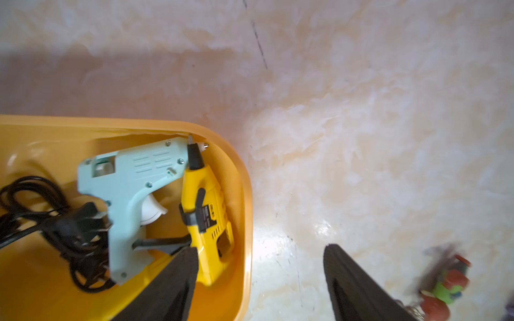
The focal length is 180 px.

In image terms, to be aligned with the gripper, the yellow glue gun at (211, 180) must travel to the right.
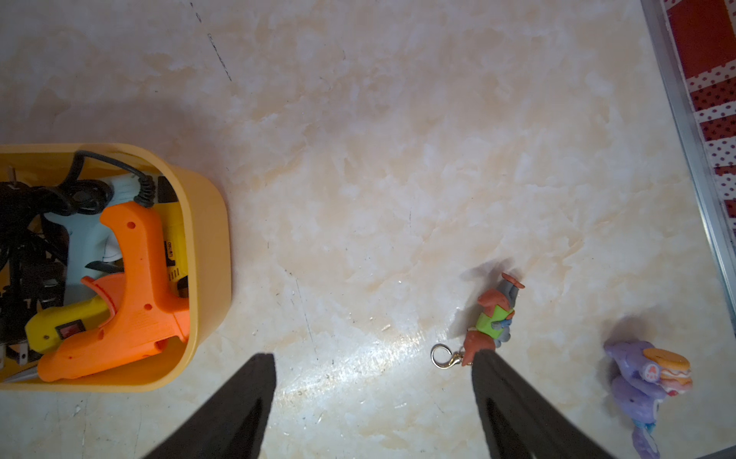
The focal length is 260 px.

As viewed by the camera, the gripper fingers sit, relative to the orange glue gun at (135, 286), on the right.
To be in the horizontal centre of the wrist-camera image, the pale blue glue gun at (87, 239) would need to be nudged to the right.
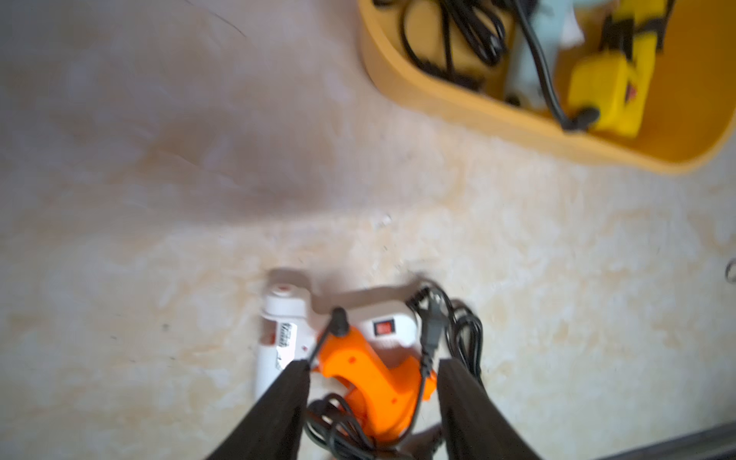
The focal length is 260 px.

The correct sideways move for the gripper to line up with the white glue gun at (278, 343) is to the left.
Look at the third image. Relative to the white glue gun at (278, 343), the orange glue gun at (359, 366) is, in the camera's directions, 0.053 m to the right, 0.011 m down and 0.007 m back.
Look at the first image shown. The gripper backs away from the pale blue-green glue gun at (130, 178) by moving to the right.
